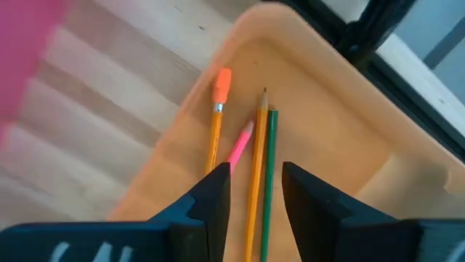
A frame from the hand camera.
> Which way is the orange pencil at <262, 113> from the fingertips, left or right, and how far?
Right: 0.009 meters
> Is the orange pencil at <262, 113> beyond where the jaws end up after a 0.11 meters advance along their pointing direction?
No
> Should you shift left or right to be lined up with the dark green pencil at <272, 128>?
Right
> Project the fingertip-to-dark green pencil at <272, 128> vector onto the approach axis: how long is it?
About 0.081 meters
